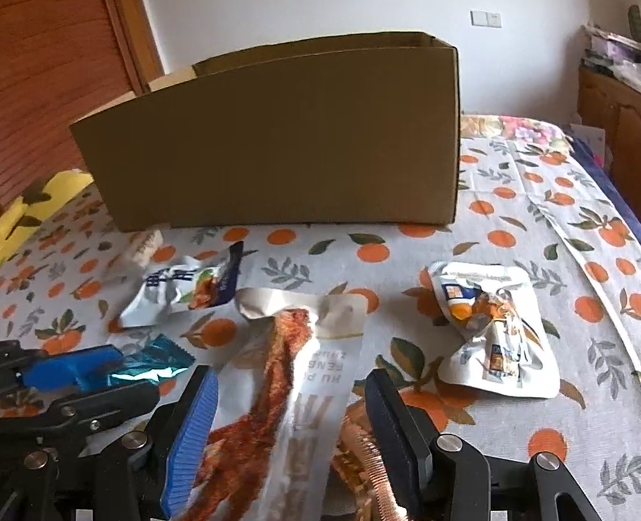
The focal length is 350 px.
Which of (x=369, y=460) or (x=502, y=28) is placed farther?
(x=502, y=28)

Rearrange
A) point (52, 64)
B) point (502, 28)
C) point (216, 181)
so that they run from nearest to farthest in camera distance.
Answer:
point (216, 181), point (52, 64), point (502, 28)

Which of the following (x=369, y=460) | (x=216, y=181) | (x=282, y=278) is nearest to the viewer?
(x=369, y=460)

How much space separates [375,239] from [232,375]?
0.430 ft

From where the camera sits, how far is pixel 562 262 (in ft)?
0.62

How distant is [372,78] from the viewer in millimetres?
178

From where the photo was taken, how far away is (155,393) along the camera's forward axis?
13.8 centimetres

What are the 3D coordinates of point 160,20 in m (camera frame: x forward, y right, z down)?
(1.643, -0.949, -1.540)

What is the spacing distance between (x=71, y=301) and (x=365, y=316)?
23.1 centimetres

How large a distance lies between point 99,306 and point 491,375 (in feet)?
0.84

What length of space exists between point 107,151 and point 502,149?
0.38m

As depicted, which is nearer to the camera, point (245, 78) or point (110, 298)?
point (245, 78)

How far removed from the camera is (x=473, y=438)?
121mm

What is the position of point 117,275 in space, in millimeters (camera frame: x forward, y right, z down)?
(246, -163, 10)

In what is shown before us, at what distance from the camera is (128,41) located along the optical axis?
3.005 feet

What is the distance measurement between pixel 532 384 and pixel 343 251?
0.464 feet

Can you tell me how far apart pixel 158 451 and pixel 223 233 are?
215mm

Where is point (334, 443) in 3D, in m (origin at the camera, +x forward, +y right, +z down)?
(0.124, 0.006, 0.071)

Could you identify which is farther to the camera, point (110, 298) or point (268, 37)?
point (268, 37)

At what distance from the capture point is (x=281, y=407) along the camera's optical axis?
0.445 ft

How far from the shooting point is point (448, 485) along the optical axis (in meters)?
0.06

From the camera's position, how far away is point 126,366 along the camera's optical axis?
150 millimetres

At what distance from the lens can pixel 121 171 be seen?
251mm
